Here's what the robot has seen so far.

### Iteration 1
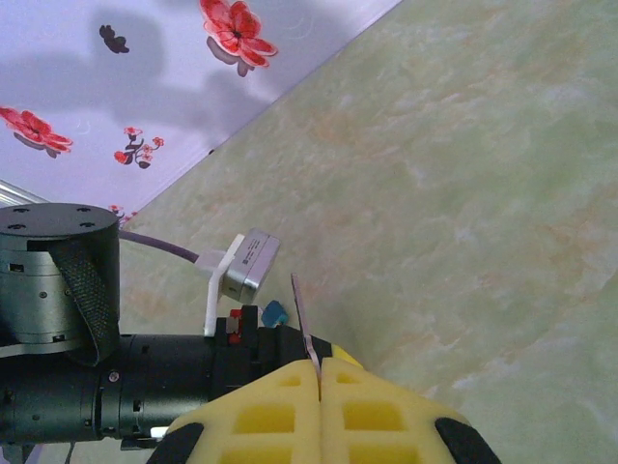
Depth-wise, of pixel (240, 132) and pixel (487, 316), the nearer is pixel (487, 316).

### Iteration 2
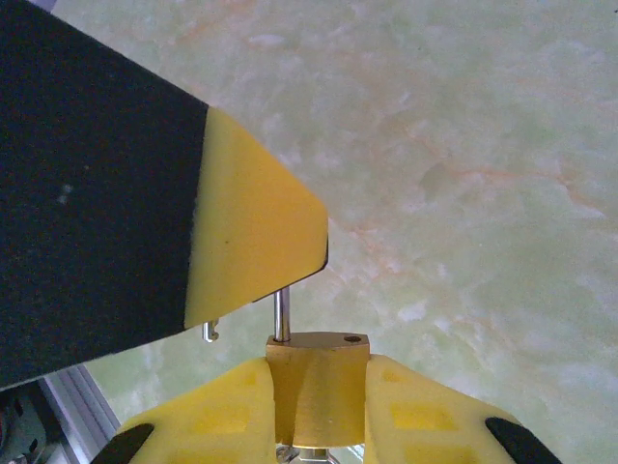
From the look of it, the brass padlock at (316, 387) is 83 mm from the camera.
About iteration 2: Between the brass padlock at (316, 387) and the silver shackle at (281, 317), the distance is 18 mm.

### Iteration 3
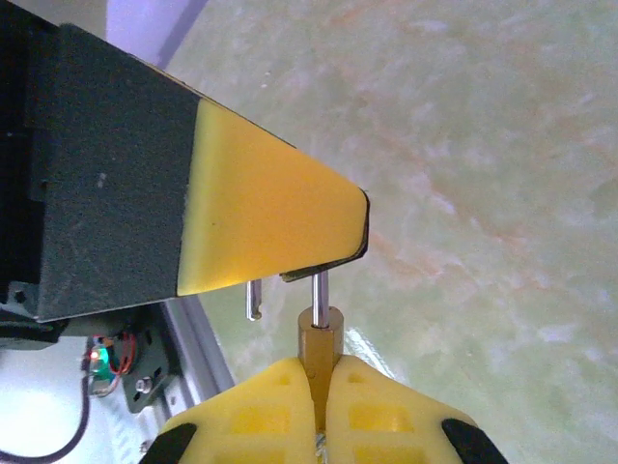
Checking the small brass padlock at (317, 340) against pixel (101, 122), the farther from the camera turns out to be the small brass padlock at (317, 340).
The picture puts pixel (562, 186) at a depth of 177 mm.
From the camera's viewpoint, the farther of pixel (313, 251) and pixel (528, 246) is pixel (528, 246).

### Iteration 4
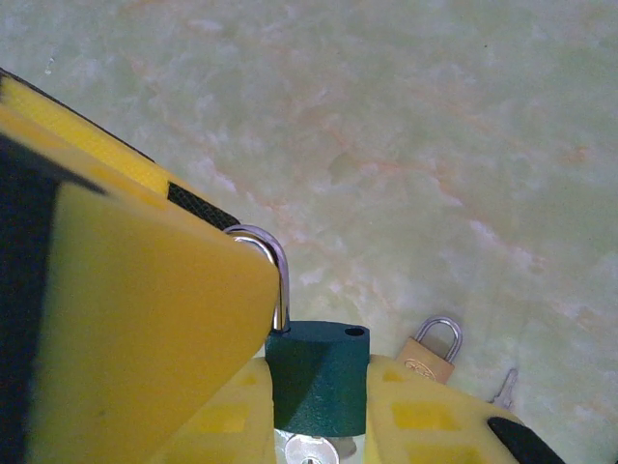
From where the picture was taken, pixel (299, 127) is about 233 mm away.

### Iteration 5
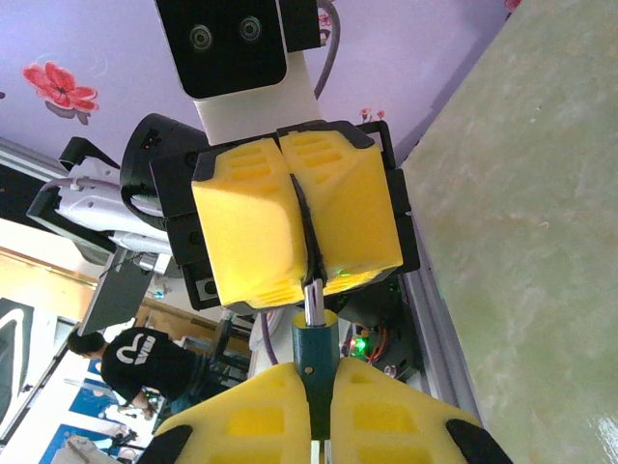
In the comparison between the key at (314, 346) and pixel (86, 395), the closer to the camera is the key at (314, 346).
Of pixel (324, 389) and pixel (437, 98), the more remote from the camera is pixel (437, 98).
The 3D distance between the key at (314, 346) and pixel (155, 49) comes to 646 mm.

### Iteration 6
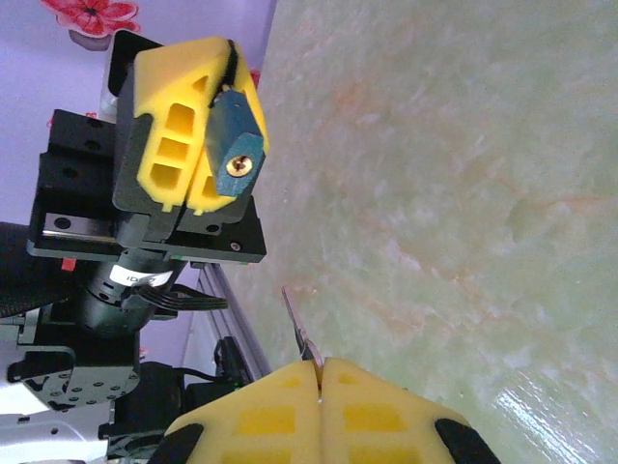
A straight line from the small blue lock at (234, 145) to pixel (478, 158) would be 148 mm long.
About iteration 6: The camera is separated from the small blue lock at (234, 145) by 109 mm.
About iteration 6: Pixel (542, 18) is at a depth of 180 mm.
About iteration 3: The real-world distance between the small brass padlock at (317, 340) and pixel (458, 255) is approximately 137 mm.
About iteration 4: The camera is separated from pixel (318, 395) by 84 mm.
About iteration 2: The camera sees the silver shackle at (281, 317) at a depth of 90 mm.
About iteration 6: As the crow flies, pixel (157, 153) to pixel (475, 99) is 171 mm.
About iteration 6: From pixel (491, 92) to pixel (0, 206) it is 645 mm.
